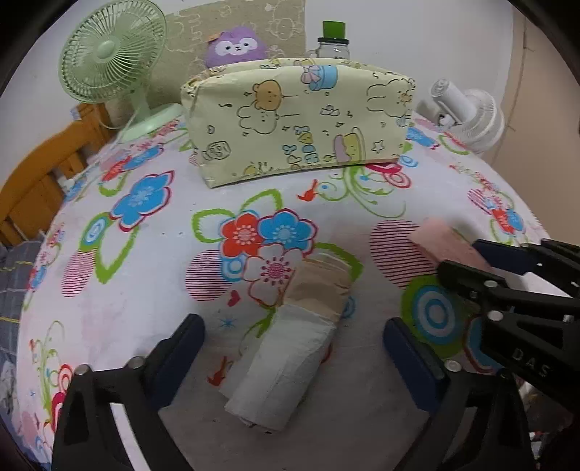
deeper object, the spot at pixel <402, 424> vs the spot at pixel <103, 209>: The spot at pixel <103, 209>.
range the spot at pixel <440, 149> to the spot at pixel <162, 297>: 0.365 metres.
the spot at pixel <440, 149> depth estimate: 0.241 metres.
farther object (the spot at pixel <381, 372> | the spot at pixel <162, 297>): The spot at pixel <162, 297>.
3D dist the spot at pixel <103, 209> to the spot at pixel <381, 372>: 0.303 metres.
the spot at pixel <419, 104> to the spot at pixel <244, 288> dist: 0.890 metres.
